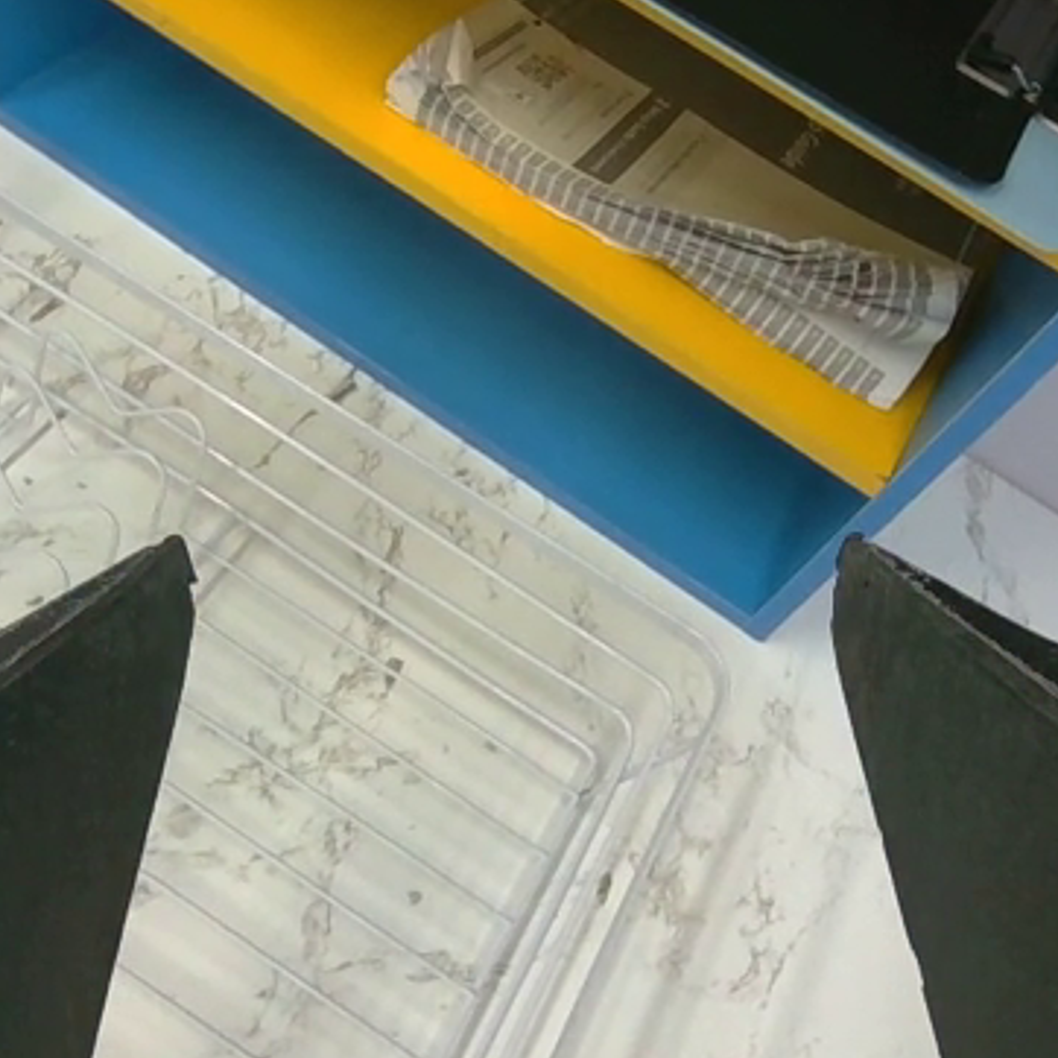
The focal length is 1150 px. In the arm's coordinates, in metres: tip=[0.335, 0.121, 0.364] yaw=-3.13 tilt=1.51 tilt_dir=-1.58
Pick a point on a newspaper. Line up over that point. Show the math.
Newspaper: pixel (831, 284)
Where the gripper would land: (264, 1028)
Gap right in the picture ≈ 0.172 m
Gap up in the picture ≈ 0.238 m
Picture right, in the arm's axes = (cos(yaw), sin(yaw)) = (cos(-3.13), sin(-3.13)) = (-1.000, -0.012)
Picture up, in the arm's axes = (-sin(yaw), cos(yaw)) = (0.012, -1.000)
Move = gap right × picture right + gap up × picture up = 0.172 × (-1.000, -0.012) + 0.238 × (0.012, -1.000) = (-0.169, -0.240) m
Goal = tip + move = (0.335, 0.121) + (-0.169, -0.240) = (0.166, -0.119) m
Distance to move = √((-0.169)² + (-0.240)²) = 0.294 m
Lined up already (within 0.02 m)? 0.294 ≥ 0.02, so no
